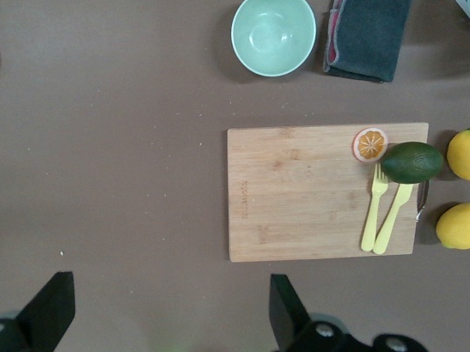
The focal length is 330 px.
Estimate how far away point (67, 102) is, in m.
0.543
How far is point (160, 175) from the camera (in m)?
0.571
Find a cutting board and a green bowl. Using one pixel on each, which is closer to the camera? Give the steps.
Cutting board: at (299, 187), depth ≈ 56.3 cm
Green bowl: at (274, 21), depth ≈ 49.9 cm
Depths: 49.9 < 56.3
Closer to the camera: green bowl
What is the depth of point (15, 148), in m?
0.560
